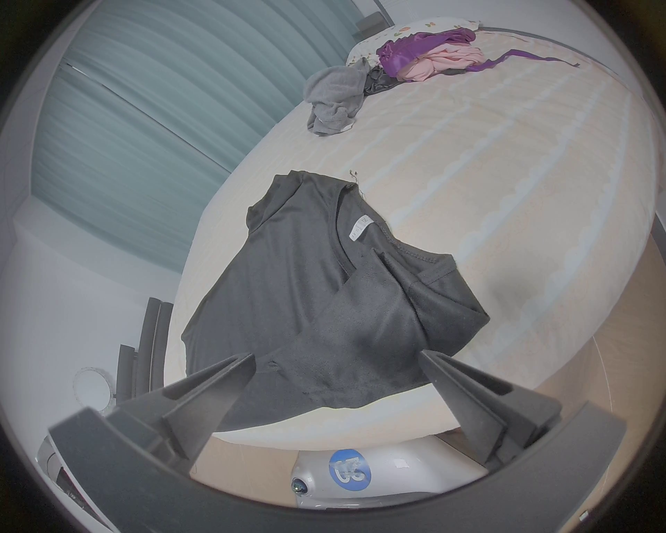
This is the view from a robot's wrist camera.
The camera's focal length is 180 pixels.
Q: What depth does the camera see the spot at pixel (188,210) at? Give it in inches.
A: Approximately 58.5 inches
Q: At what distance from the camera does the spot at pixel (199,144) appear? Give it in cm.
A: Approximately 108.2 centimetres
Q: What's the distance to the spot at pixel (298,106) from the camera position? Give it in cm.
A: Approximately 86.4 centimetres
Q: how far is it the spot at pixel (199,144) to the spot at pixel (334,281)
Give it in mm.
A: Approximately 1733 millimetres
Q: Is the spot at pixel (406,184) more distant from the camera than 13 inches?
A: No
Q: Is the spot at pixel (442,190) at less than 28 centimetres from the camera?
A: Yes
